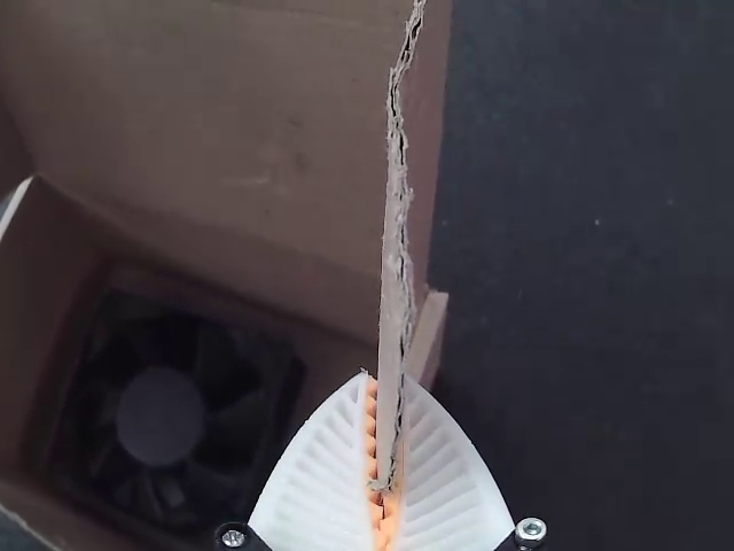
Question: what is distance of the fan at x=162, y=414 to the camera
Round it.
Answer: around 0.24 meters

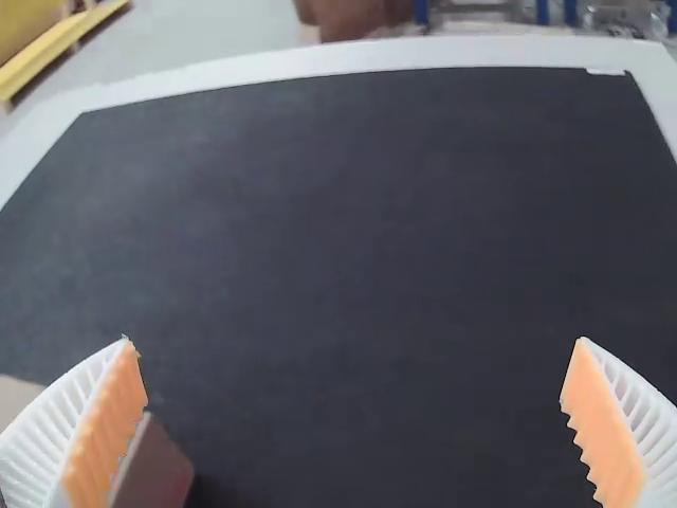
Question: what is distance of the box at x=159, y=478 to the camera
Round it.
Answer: around 0.37 meters

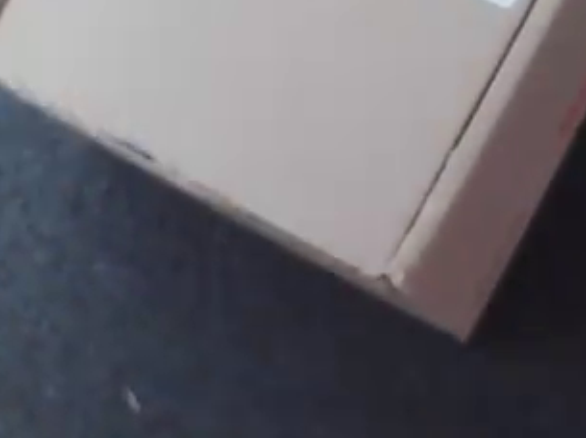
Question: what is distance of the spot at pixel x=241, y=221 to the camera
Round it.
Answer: around 0.37 meters

